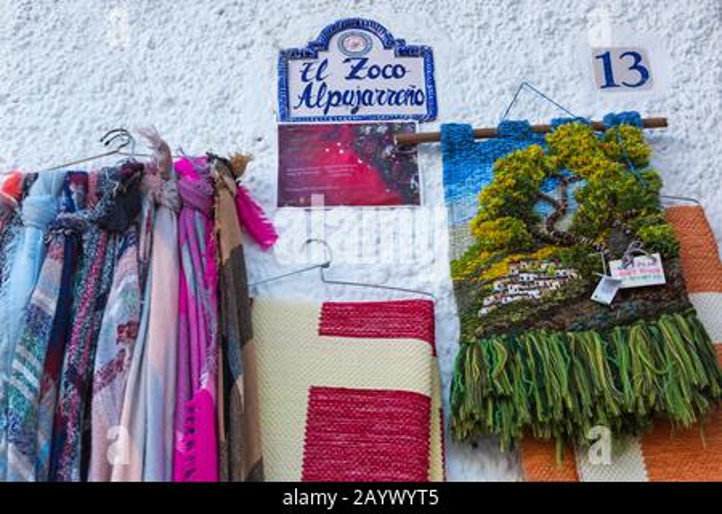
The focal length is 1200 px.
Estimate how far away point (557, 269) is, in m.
2.54
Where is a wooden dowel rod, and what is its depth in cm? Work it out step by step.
Location: (494, 134)
Endpoints: (395, 137), (665, 121)
Apparent size = √((665 - 395)² + (137 - 121)²) = 270 px
Actual size ≈ 62.1 cm
Distance from the camera = focal length · actual size / apparent size = 1200 · 62.1 / 270 = 276.0 cm
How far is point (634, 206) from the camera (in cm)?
257.7
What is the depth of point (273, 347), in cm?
247.2
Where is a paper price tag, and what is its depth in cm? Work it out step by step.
Location: (639, 272)
Endpoints: (610, 272), (663, 270)
Apparent size = √((663 - 610)² + (272 - 270)²) = 53 px
Actual size ≈ 11.0 cm
Distance from the camera = focal length · actual size / apparent size = 1200 · 11.0 / 53 = 249.1 cm
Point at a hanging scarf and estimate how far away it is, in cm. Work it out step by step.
Location: (196, 330)
Endpoints: (196, 159), (196, 481)
Apparent size = 481 - 159 = 322 px
Actual size ≈ 64.0 cm
Distance from the camera = focal length · actual size / apparent size = 1200 · 64.0 / 322 = 238.5 cm
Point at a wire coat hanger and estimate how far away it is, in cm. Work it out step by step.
Location: (337, 281)
Endpoints: (251, 285), (435, 297)
Apparent size = √((435 - 251)² + (297 - 285)²) = 184 px
Actual size ≈ 40.5 cm
Distance from the camera = focal length · actual size / apparent size = 1200 · 40.5 / 184 = 264.1 cm
